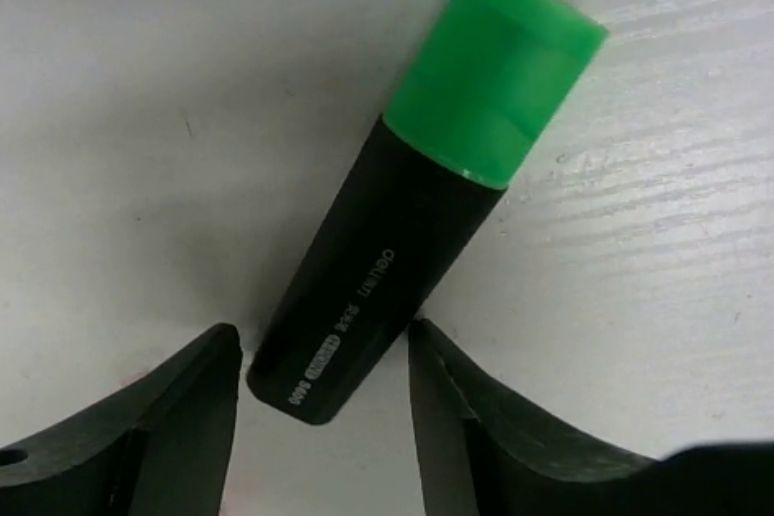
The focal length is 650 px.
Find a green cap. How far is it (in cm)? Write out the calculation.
Position in the image: (493, 75)
Edges: (426, 39), (553, 113)
Apparent size = sqrt((553 - 426)**2 + (113 - 39)**2) = 147 px
Physical size ~ 2.6 cm
Distance from the camera = focal length * physical size / apparent size = 650 * 2.6 / 147 = 11.5 cm
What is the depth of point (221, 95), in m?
0.130
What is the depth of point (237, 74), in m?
0.128
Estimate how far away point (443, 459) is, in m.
0.098
